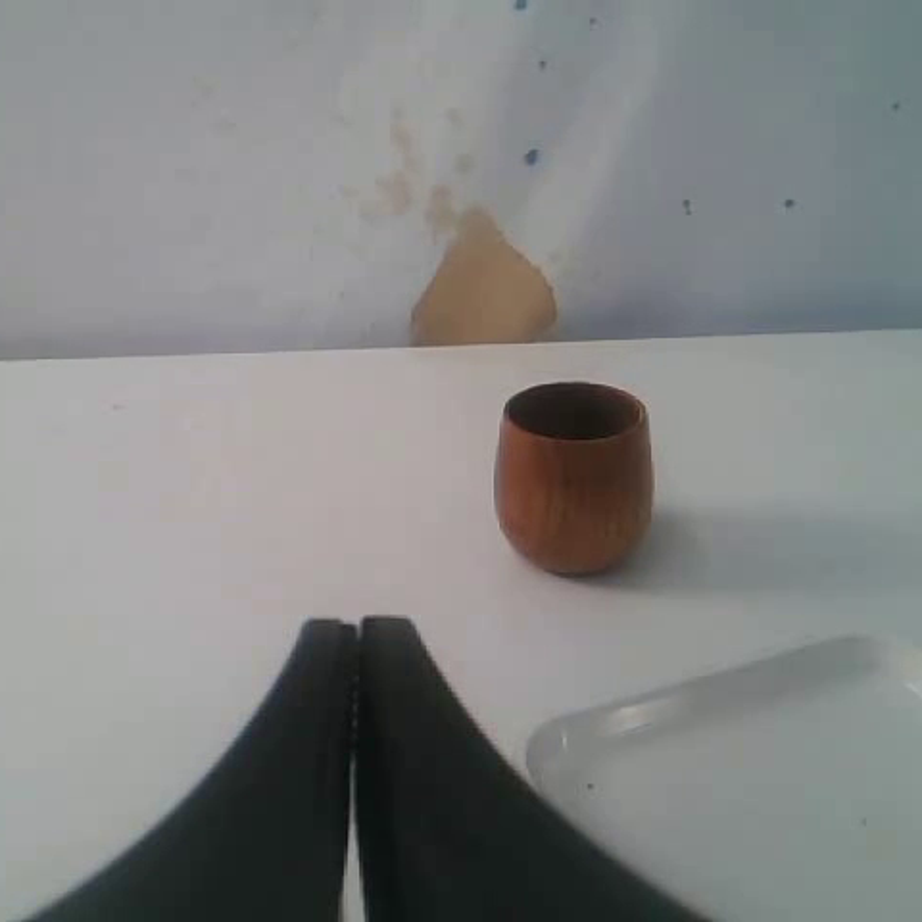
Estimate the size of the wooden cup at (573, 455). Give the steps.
Real size ≈ 9.0 cm
Opposite edges: (573, 383), (573, 573)
Size in the image = 573 − 383 = 190 px
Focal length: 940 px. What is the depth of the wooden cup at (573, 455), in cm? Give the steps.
Depth = focal length × real size / size in the image = 940 × 9.0 / 190 = 44.5 cm
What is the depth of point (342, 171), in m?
0.652
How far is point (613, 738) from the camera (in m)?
0.362
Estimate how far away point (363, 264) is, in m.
0.692
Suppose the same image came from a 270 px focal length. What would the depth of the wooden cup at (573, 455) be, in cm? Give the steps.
Depth = focal length × real size / size in the image = 270 × 9.0 / 190 = 12.8 cm
